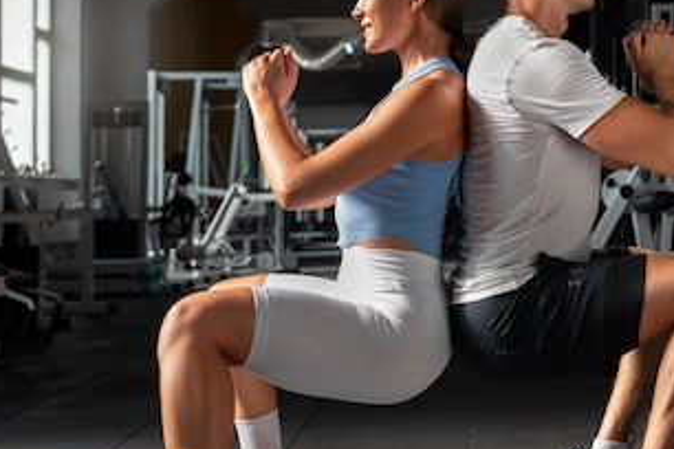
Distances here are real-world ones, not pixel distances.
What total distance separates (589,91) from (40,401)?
8.67 ft

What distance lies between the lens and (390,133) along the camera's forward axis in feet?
5.57

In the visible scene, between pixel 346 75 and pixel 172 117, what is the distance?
2.89 meters

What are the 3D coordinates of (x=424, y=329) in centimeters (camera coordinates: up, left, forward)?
(-15, -13, 176)

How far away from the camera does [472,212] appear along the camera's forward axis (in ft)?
6.13

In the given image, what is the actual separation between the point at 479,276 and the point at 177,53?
12.3 meters

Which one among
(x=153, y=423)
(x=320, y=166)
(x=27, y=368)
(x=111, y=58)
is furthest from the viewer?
(x=111, y=58)

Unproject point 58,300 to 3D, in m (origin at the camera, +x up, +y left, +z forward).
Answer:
(-0.35, 1.27, 5.58)

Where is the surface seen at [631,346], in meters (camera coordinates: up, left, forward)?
(-0.19, -0.46, 1.83)

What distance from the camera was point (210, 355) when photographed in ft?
5.44

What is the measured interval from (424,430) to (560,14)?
1.58 metres

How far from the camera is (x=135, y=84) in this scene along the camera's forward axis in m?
11.9

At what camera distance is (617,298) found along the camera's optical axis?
1.79 m

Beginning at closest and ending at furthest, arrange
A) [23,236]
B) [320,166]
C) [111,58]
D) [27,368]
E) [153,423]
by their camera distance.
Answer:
[320,166] < [153,423] < [27,368] < [23,236] < [111,58]

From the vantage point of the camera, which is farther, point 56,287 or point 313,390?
point 56,287

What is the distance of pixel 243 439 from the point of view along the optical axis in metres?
2.13

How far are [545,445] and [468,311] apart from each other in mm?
1159

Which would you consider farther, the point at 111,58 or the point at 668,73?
the point at 111,58

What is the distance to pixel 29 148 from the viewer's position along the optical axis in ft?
36.1

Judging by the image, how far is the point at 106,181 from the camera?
370 inches

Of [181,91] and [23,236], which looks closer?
[23,236]

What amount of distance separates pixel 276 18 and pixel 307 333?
50.1ft

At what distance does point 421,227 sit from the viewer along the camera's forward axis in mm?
1799
